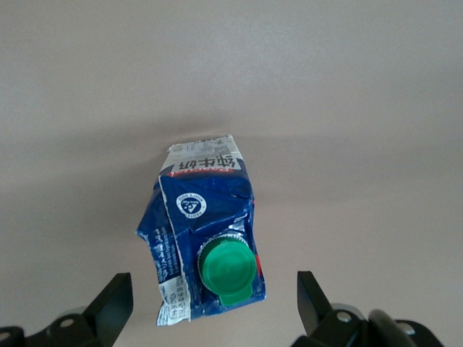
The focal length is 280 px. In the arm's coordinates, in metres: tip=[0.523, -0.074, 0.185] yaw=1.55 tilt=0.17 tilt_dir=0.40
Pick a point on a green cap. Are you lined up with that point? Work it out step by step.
Green cap: pixel (226, 270)
Spot straight below the gripper: (214, 276)
Error right in the picture ≈ 0.007 m
Error up in the picture ≈ 0.012 m
Picture right, in the arm's axes = (cos(yaw), sin(yaw)) = (cos(1.55), sin(1.55)) = (0.021, 1.000)
Picture up, in the arm's axes = (-sin(yaw), cos(yaw)) = (-1.000, 0.021)
Move = error right × picture right + error up × picture up = 0.007 × (0.021, 1.000) + 0.012 × (-1.000, 0.021) = (-0.012, 0.007) m
Target = tip + move = (0.523, -0.074) + (-0.012, 0.007) = (0.511, -0.067) m
Distance to move = √((-0.012)² + 0.007²) = 0.014 m
Lined up (within 0.02 m)? 0.014 < 0.02, so yes
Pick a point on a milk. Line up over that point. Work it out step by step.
Milk: pixel (206, 217)
Spot straight below the gripper: (214, 276)
Error right in the picture ≈ -0.004 m
Error up in the picture ≈ 0.037 m
Picture right, in the arm's axes = (cos(yaw), sin(yaw)) = (cos(1.55), sin(1.55)) = (0.021, 1.000)
Picture up, in the arm's axes = (-sin(yaw), cos(yaw)) = (-1.000, 0.021)
Move = error right × picture right + error up × picture up = -0.004 × (0.021, 1.000) + 0.037 × (-1.000, 0.021) = (-0.037, -0.003) m
Target = tip + move = (0.523, -0.074) + (-0.037, -0.003) = (0.486, -0.077) m
Distance to move = √((-0.037)² + (-0.003)²) = 0.037 m
Lined up before the move (within 0.02 m)? 0.037 ≥ 0.02, so no
